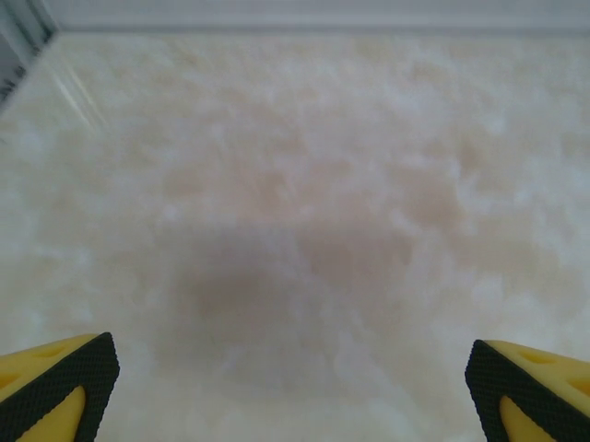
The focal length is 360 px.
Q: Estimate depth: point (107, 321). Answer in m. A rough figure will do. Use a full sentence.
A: The estimated depth of point (107, 321) from the camera is 0.21 metres.
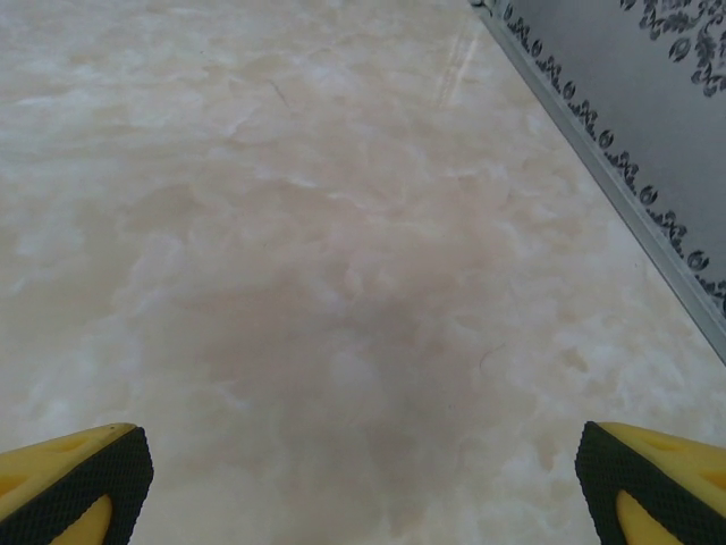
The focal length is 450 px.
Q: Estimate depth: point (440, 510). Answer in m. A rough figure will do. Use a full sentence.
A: The estimated depth of point (440, 510) from the camera is 0.17 metres.
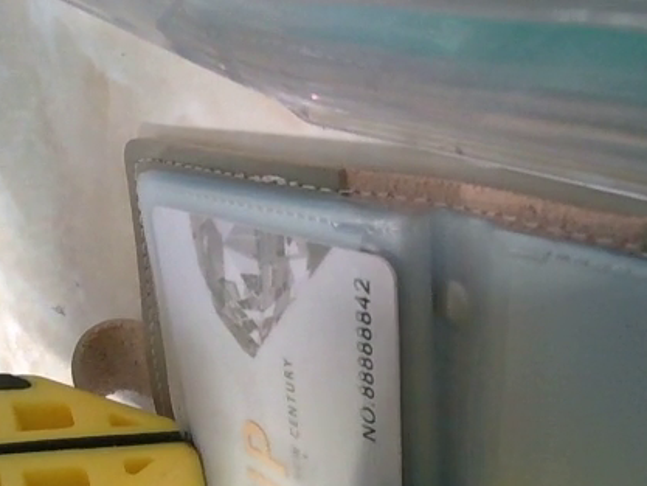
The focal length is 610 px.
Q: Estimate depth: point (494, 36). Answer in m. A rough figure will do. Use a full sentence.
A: The estimated depth of point (494, 36) from the camera is 0.07 metres.
